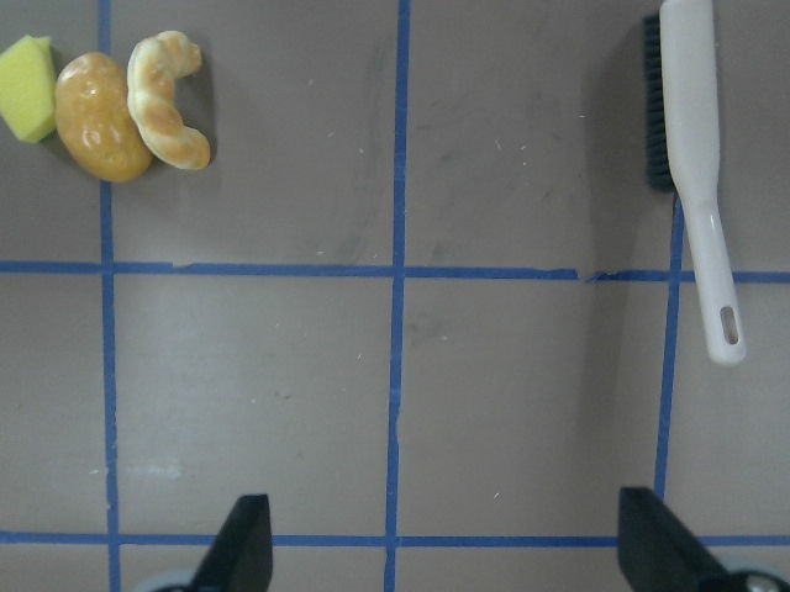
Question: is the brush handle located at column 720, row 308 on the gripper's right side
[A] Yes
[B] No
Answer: [A] Yes

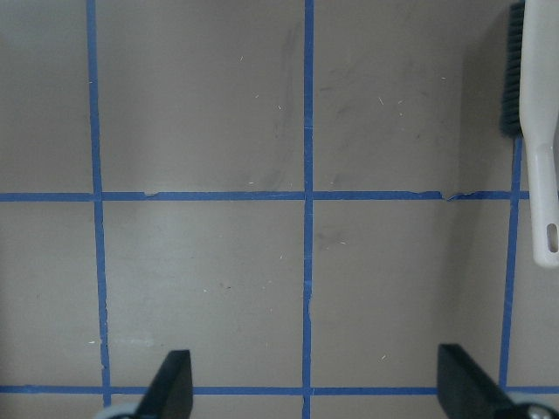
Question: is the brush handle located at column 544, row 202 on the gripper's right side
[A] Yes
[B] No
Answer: [A] Yes

